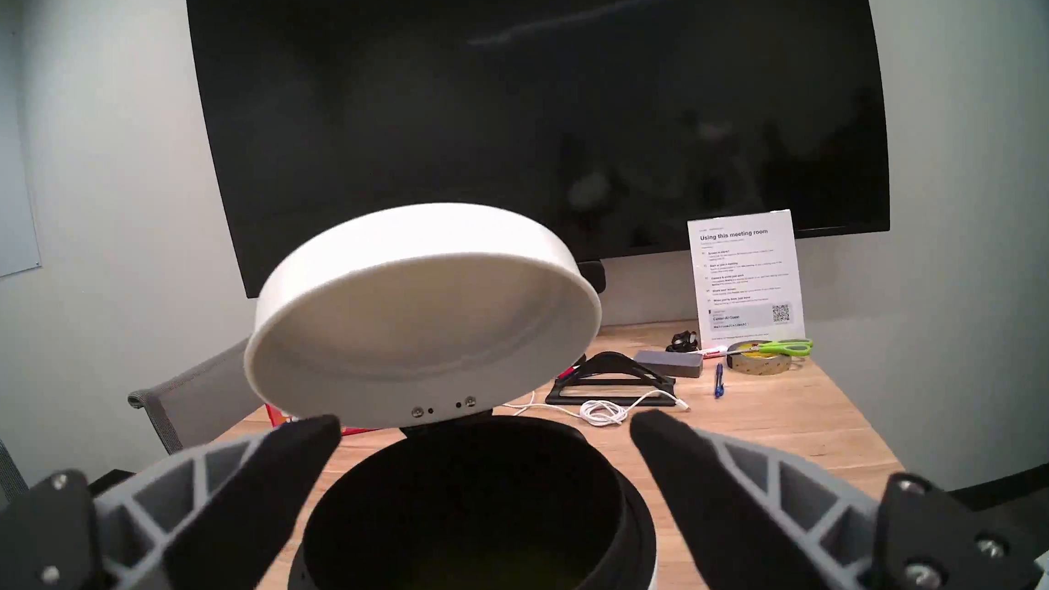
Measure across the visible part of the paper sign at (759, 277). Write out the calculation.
Physical size ≈ 21.5 cm
Opposite edges: (695, 284), (798, 273)
Size in pixels = √((798 - 695)² + (284 - 273)²) = 104 px
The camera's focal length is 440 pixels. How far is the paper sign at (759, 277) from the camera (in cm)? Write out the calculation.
Depth = focal length × physical size / size in pixels = 440 × 21.5 / 104 = 91.0 cm
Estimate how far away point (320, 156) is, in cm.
110.3
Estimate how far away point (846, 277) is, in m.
0.99
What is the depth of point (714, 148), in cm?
87.9
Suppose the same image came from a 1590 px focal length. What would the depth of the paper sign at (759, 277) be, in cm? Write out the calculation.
Depth = focal length × physical size / size in pixels = 1590 × 21.5 / 104 = 328.7 cm
